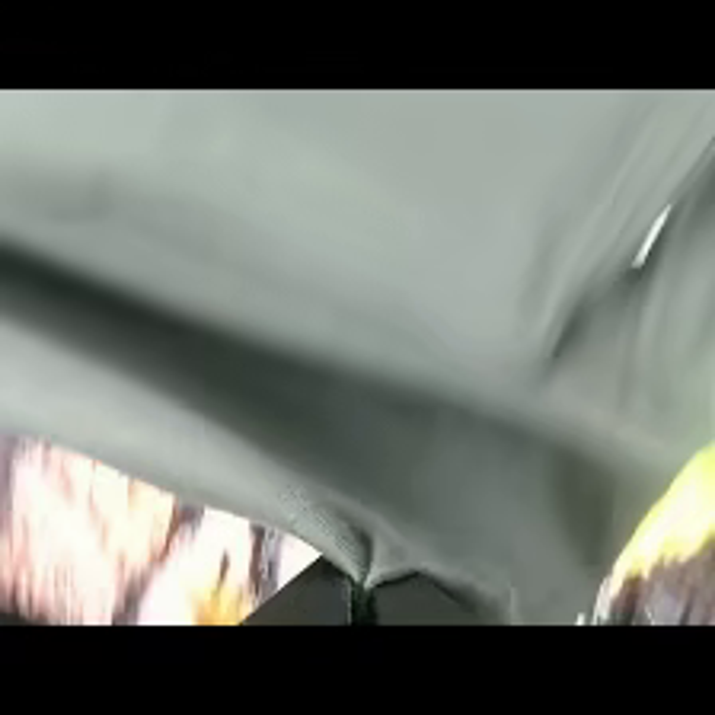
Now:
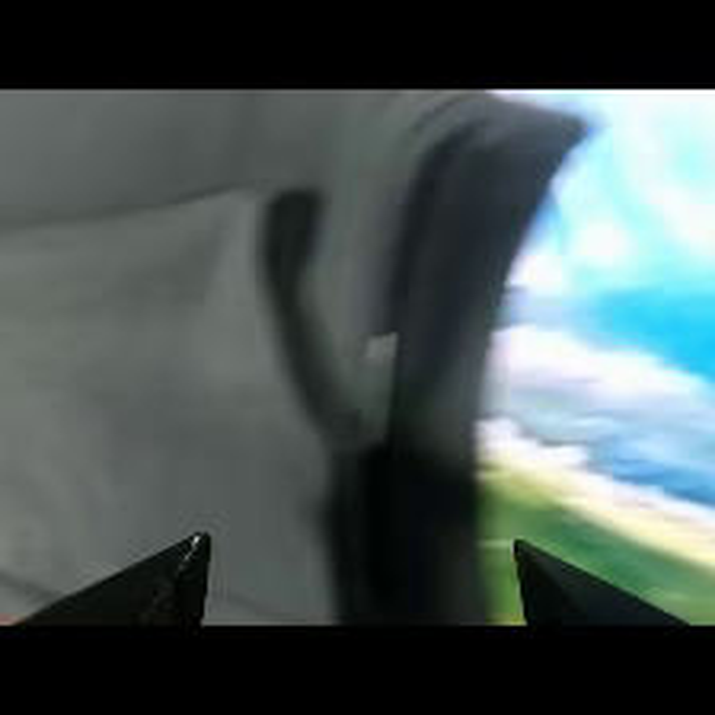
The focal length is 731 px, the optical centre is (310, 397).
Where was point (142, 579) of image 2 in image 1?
on the gripper
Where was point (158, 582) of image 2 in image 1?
on the gripper
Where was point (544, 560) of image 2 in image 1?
on the gripper
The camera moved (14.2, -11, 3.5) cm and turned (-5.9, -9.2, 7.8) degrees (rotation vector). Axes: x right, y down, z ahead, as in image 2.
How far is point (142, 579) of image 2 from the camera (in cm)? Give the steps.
Match in image 1: it moves with the camera, so can't triangulate
Depth by eye ≈ 13.3 cm
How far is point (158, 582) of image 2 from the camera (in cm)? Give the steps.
Match in image 1: it moves with the camera, so can't triangulate
Depth by eye ≈ 13.4 cm
